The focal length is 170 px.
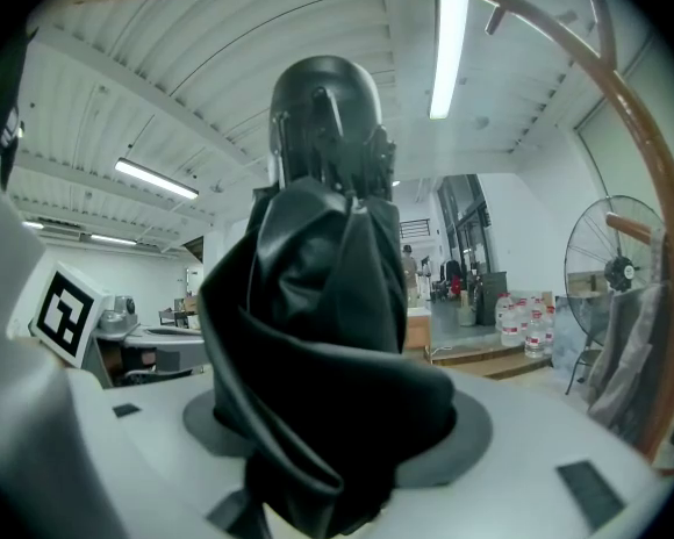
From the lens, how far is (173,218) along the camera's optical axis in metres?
2.882

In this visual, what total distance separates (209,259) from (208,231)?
2.323 feet

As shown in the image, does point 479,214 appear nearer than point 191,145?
No

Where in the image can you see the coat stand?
(657,155)

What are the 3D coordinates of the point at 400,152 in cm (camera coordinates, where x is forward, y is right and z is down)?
(211.7, 88.1, -162.3)

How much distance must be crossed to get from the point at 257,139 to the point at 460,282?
6.061 metres

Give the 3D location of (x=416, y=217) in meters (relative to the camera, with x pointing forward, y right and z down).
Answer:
(6.767, 3.279, -2.140)

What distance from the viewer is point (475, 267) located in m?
4.269

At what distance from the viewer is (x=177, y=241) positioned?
3.725 m

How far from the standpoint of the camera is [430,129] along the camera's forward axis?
5.511ft

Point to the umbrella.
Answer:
[320,327]

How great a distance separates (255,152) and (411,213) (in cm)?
652.9

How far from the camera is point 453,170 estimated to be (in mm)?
2111

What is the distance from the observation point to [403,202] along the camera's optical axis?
273.44 inches

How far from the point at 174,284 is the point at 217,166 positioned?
406.0 cm

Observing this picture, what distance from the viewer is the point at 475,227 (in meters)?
4.032

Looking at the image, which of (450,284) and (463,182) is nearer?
(463,182)

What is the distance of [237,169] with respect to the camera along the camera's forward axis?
2.093 metres

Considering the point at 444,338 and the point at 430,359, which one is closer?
the point at 430,359
